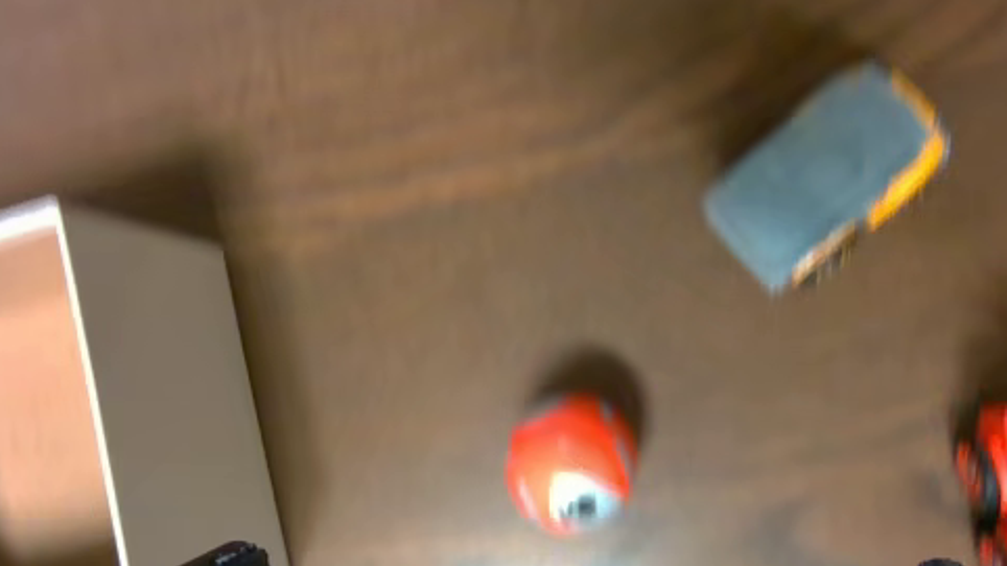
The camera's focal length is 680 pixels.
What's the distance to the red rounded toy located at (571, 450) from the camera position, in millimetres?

It's 283 millimetres away.

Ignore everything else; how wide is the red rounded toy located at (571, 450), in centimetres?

Something like 5.8 centimetres.

